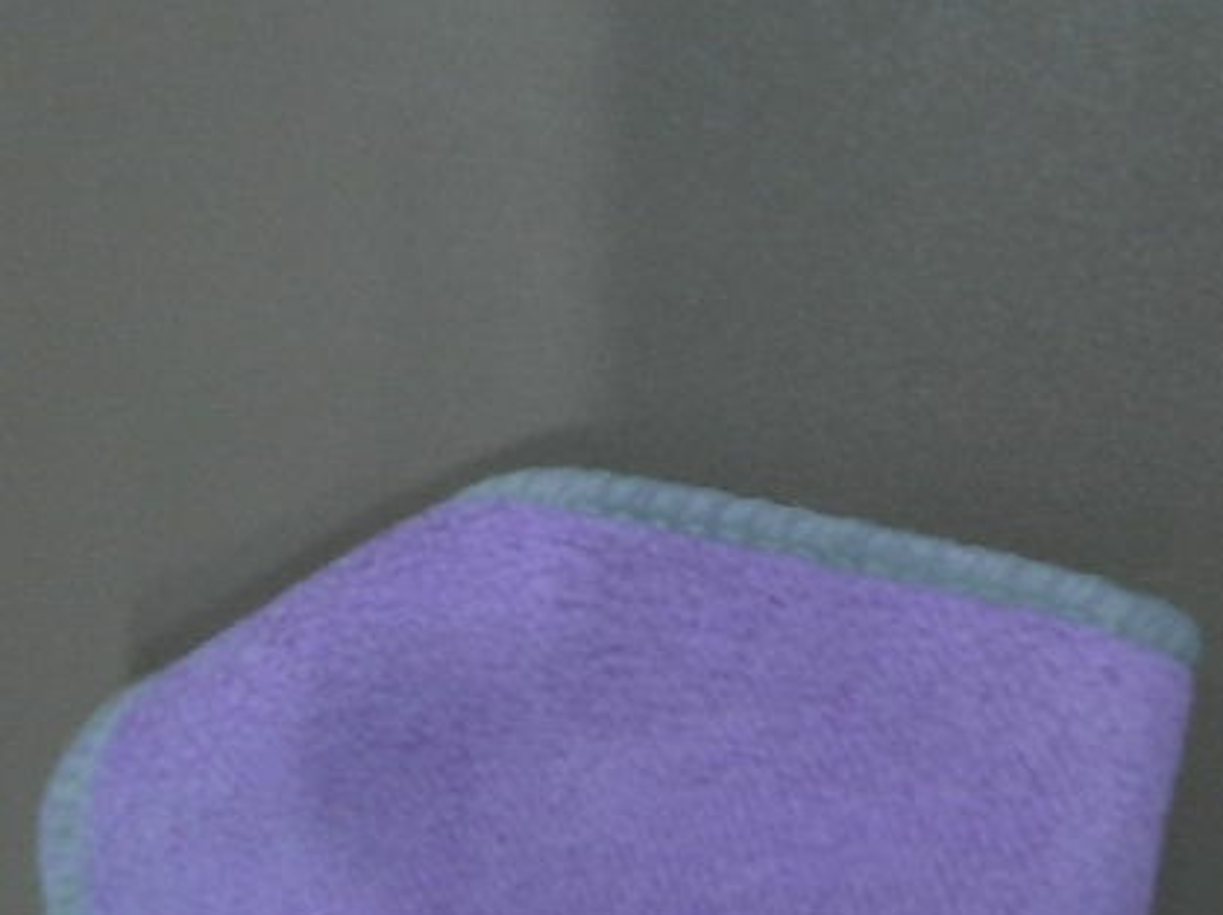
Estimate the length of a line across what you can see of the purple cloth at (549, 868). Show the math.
Physical size ≈ 13.9 cm
Edges: (45, 868), (1154, 868)
Apparent size = 1154 − 45 = 1109 px
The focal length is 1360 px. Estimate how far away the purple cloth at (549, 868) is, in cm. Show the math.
Distance from the camera = focal length × physical size / apparent size = 1360 × 13.9 / 1109 = 17.0 cm
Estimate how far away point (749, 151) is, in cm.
16.2
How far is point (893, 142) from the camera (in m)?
0.16
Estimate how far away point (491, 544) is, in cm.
16.4
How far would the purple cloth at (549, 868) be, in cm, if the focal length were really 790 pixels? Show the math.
Distance from the camera = focal length × physical size / apparent size = 790 × 13.9 / 1109 = 9.9 cm
